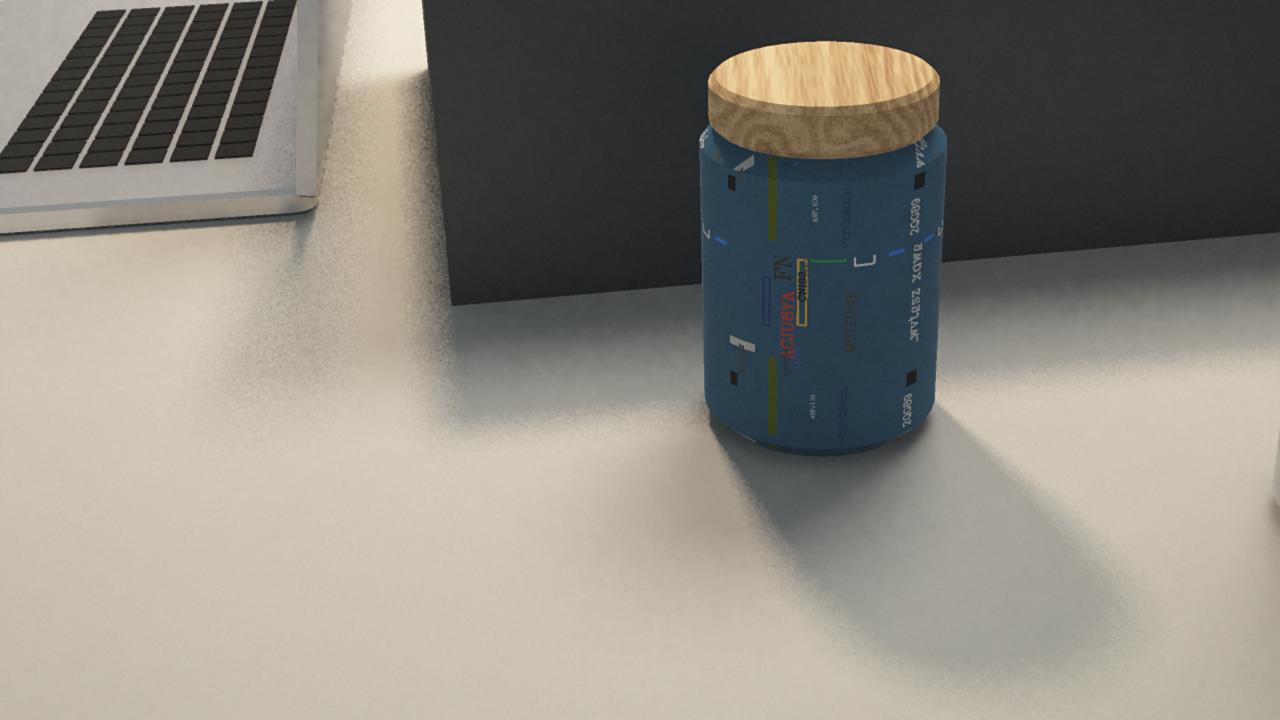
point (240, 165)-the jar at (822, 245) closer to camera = the jar at (822, 245)
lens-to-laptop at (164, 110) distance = 0.794 m
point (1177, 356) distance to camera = 0.564 m
